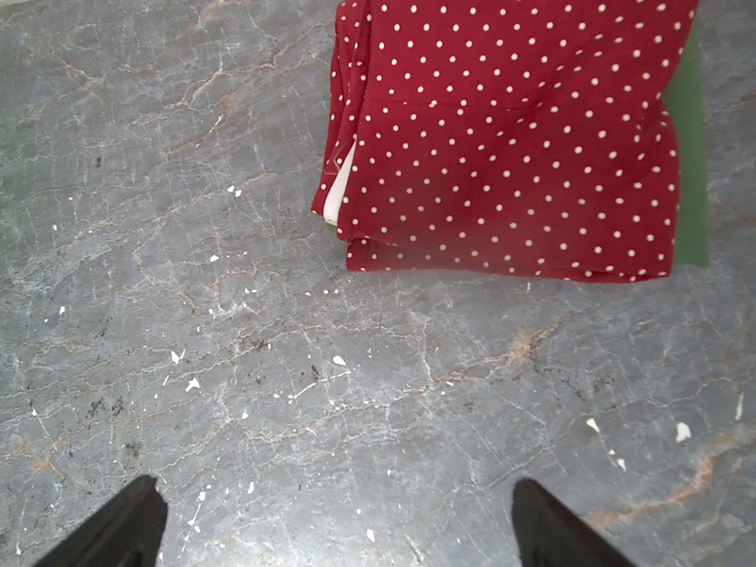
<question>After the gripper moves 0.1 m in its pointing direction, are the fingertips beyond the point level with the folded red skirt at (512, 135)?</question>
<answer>No</answer>
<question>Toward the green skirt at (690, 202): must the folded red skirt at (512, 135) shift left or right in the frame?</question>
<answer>Right</answer>
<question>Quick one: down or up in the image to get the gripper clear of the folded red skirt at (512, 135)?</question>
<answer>Down</answer>
